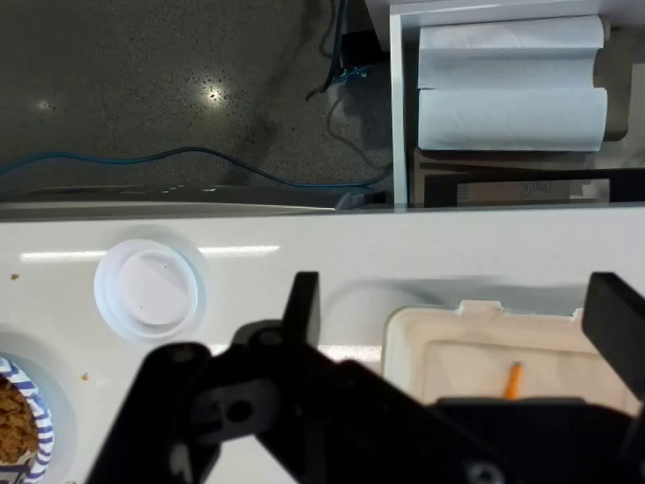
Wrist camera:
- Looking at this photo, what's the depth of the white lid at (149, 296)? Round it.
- The distance from the camera to the white lid at (149, 296) comes out to 46 cm.
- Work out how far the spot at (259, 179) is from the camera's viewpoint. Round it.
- From the viewpoint of this photo, the spot at (259, 179) is 138 cm away.
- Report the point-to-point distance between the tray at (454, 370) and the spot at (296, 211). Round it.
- The distance from the tray at (454, 370) to the spot at (296, 211) is 19 cm.
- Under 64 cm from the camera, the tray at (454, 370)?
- Yes
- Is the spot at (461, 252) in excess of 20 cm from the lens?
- Yes
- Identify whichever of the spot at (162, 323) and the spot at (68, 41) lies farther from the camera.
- Between the spot at (162, 323) and the spot at (68, 41), the more distant from the lens is the spot at (68, 41).
